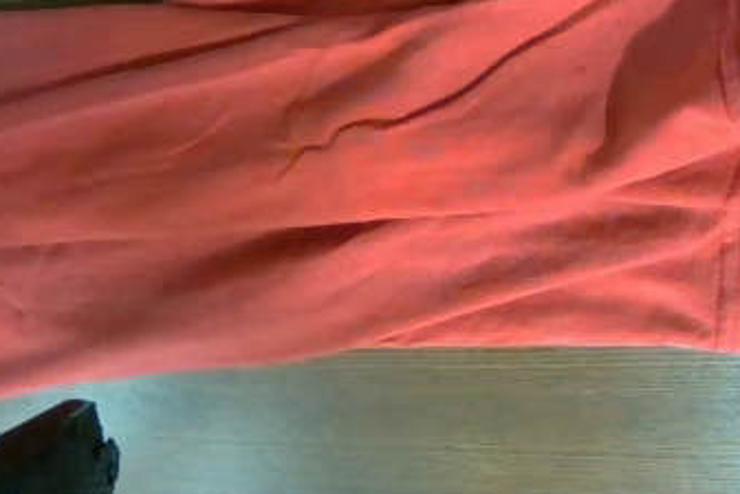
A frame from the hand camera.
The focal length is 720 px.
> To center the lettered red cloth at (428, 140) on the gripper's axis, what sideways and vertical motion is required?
0.5cm left, then 2.1cm down.
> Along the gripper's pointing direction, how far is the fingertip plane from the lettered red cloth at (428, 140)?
16.4cm.
